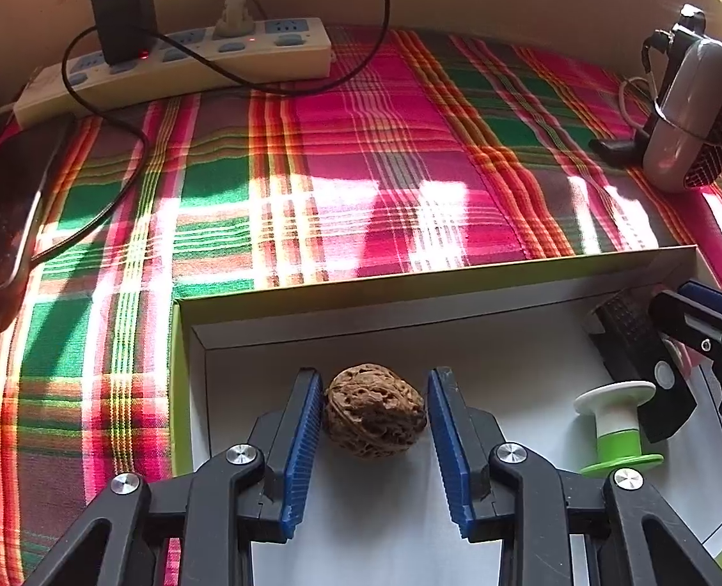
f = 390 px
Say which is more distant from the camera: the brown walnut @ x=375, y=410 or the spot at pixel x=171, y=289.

Farther: the spot at pixel x=171, y=289

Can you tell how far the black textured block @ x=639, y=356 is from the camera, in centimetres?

Maybe 12.8 cm.

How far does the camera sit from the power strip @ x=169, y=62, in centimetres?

The camera is 21.6 cm from the power strip @ x=169, y=62.

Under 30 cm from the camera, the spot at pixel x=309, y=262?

Yes.

